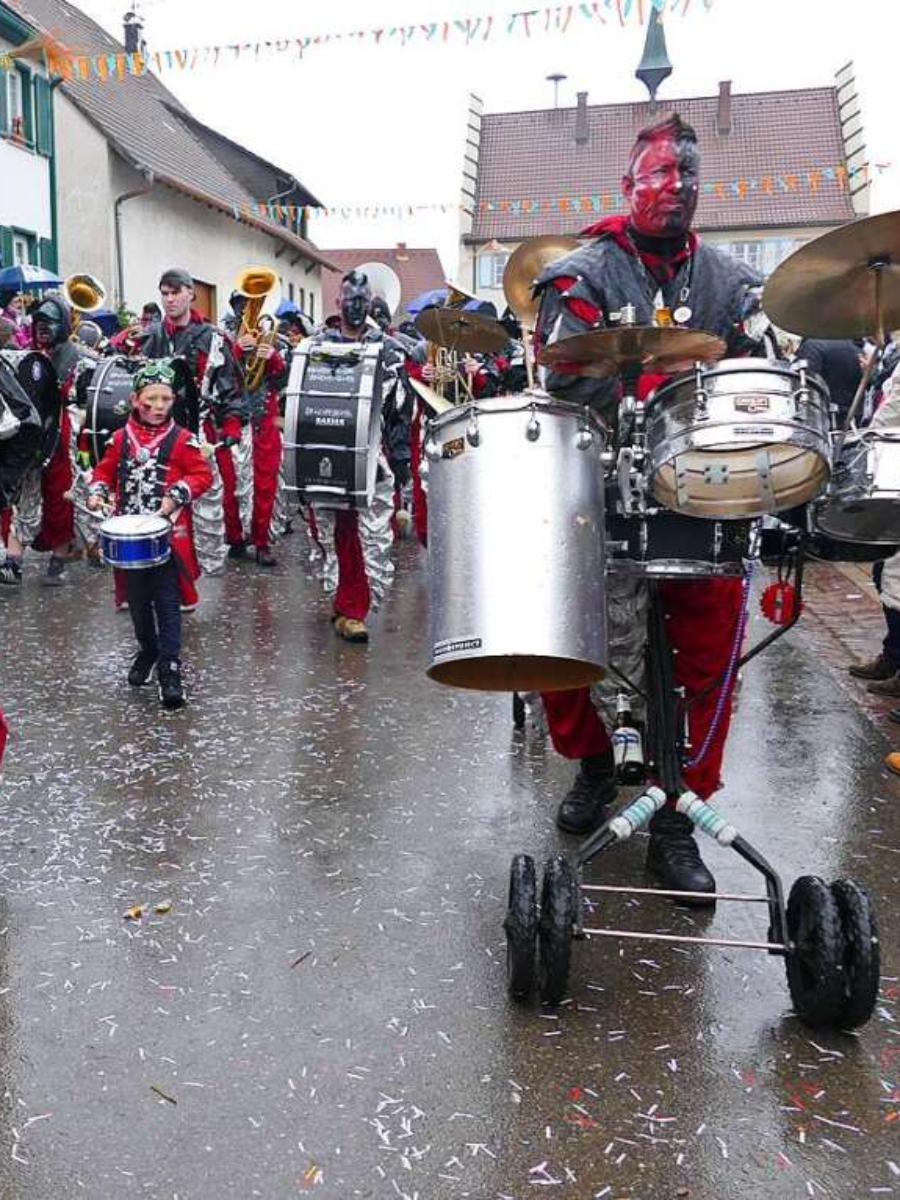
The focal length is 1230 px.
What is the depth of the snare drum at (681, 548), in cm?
312.9
